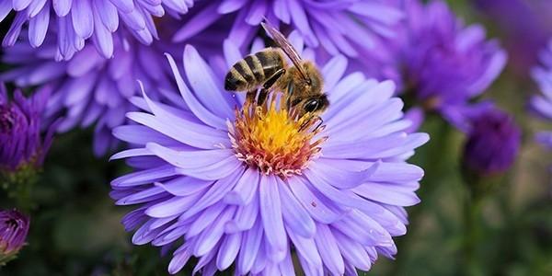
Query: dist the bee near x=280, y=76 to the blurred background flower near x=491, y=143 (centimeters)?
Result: Around 4cm, point to point.
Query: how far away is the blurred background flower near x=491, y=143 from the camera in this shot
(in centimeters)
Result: 18cm, roughly.
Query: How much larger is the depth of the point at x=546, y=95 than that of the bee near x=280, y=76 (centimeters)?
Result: 4cm, approximately.
